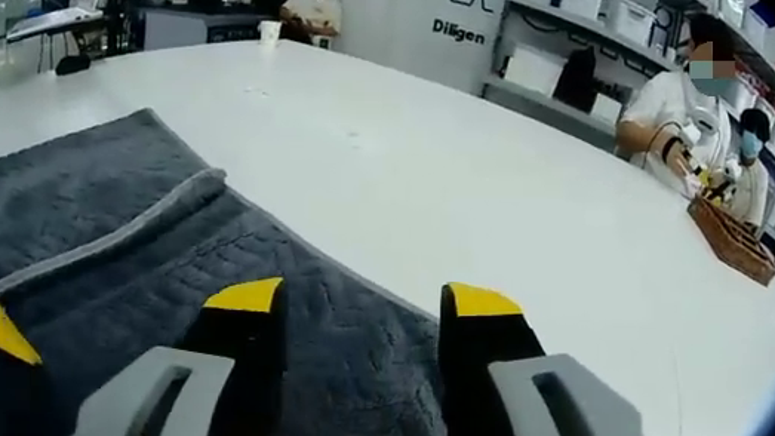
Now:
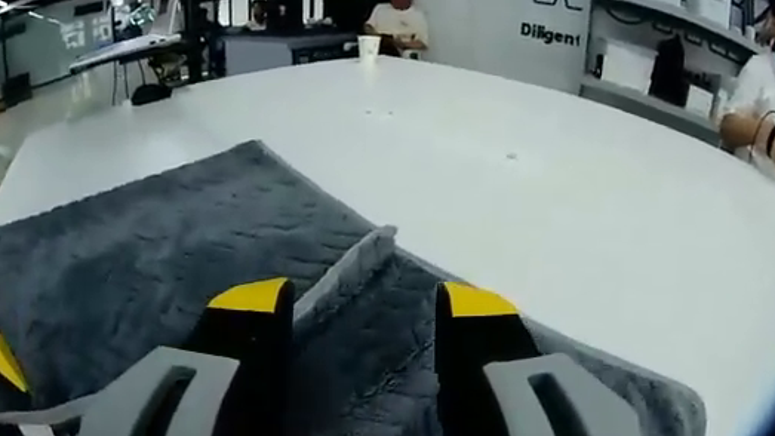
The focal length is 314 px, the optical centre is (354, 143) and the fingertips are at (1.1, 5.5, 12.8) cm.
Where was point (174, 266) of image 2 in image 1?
[82, 192]
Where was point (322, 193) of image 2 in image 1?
[187, 149]
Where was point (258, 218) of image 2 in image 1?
[141, 163]
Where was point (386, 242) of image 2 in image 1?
[216, 180]
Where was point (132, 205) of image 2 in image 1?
[55, 154]
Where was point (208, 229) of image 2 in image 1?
[107, 169]
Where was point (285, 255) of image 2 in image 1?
[154, 187]
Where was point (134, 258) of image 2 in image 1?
[55, 188]
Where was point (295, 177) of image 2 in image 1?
[172, 137]
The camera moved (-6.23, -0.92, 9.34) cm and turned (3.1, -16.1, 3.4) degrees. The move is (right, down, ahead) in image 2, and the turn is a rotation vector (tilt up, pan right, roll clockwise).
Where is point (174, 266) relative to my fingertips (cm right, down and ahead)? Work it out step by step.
Match in image 1: (82, 192)
Lens distortion: large, but it has little effect on this depth
Without the rotation = (82, 192) rotated by (-3.1, 16.1, -3.4) degrees = (210, 211)
Parallax in y = 211 - 266 = -55 px
Pixels from centre = 211 - 143 = 68 px
Depth = (focal length × move down - pixels from centre × move ahead) / parallax = (314 × (-0.92) - 68 × 9.34) / (-55) = (-288.88 - 635.12) / (-55) = -924 / (-55) = 16.8 cm
Right of the camera ≈ -11.7 cm
Down from the camera ≈ 8.0 cm
From the fingertips = (right, down, depth) - fingertips = (-11.7, 8.0, 16.8) - (1.1, 5.5, 12.8) = (-12.8, 2.5, 4.0) cm
Between the fingers? no
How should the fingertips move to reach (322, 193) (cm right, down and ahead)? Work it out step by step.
Match in image 1: (187, 149)
Lens distortion: too large to triangulate
Depth by eye ≈ 25.6 cm
Right of the camera = (x - centre x) × depth / focal length = (322 - 354) × 25.6 / 314 = -2.6 cm
Down from the camera = (y - centre y) × depth / focal length = (193 - 143) × 25.6 / 314 = 4.1 cm
From the fingertips = (right, down, depth) - fingertips = (-2.6, 4.1, 25.6) - (1.1, 5.5, 12.8) = (-3.7, -1.4, 12.8) cm
Between the fingers? no
